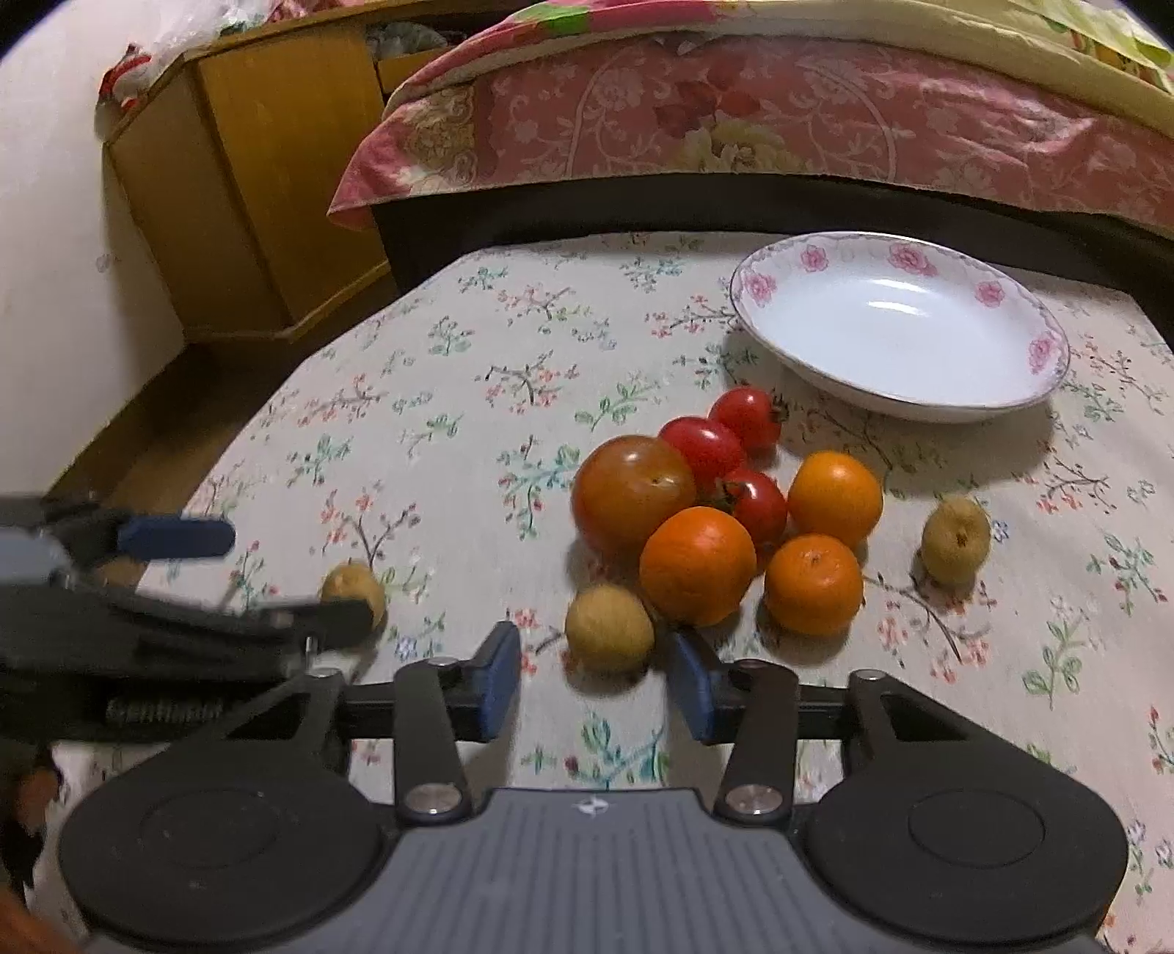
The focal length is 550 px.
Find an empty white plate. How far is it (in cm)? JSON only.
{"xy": [901, 323], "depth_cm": 24.9}
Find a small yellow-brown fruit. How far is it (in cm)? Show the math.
Position in the image: (610, 628)
Opposite edges: (565, 636), (654, 625)
Size in pixels = √((654 - 565)² + (636 - 625)²) = 90 px
Actual size ≈ 2.7 cm
Distance from the camera = focal length × actual size / size in pixels = 550 × 2.7 / 90 = 16.5 cm
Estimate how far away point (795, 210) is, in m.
0.330
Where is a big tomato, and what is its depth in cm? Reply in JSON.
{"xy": [633, 490], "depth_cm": 16.5}
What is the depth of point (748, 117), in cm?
29.7
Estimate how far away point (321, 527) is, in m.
0.229
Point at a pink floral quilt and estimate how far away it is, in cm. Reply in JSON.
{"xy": [734, 118], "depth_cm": 30.1}
